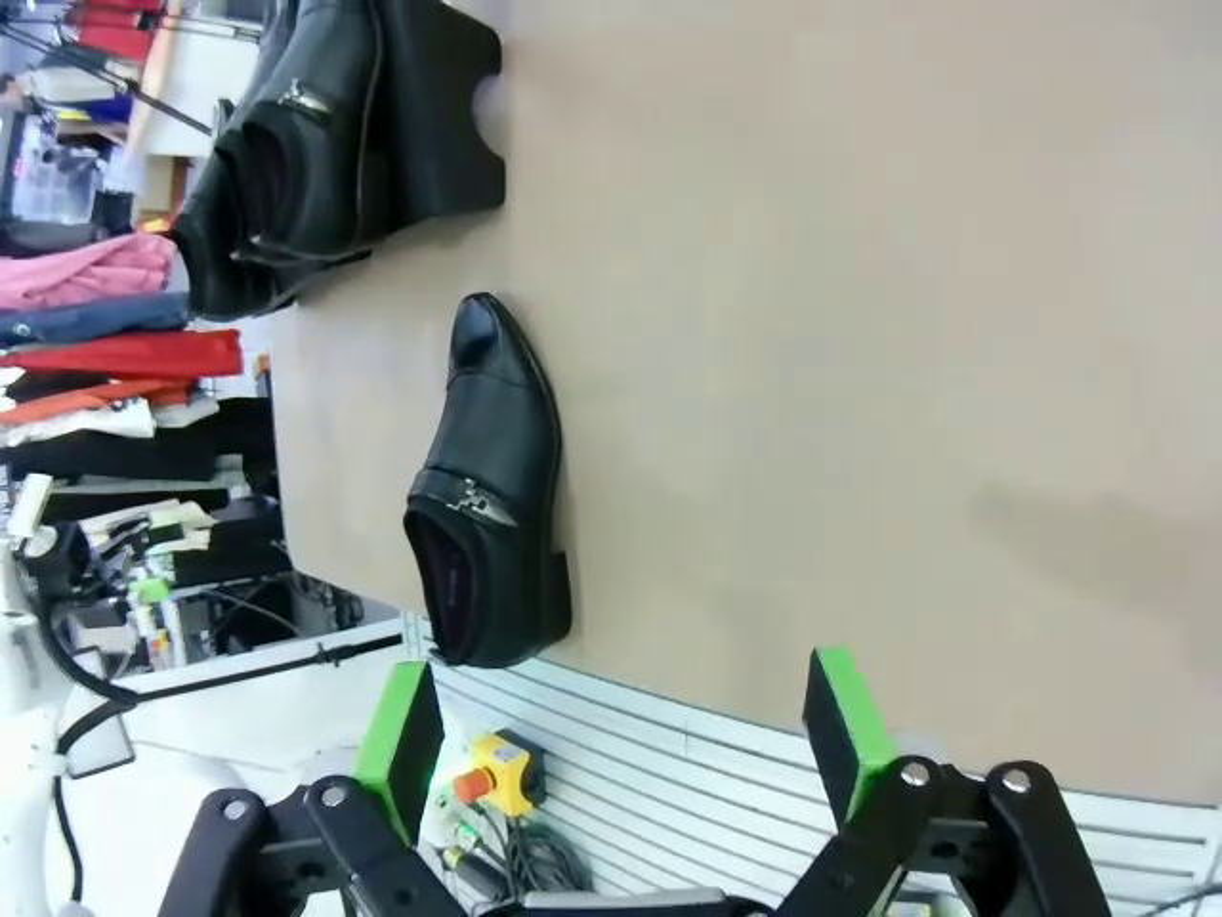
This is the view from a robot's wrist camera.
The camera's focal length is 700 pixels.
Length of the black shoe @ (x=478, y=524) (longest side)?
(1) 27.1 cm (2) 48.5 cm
1

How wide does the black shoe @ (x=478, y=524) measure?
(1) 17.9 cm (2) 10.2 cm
2

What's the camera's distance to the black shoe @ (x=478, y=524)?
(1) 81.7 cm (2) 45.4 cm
2

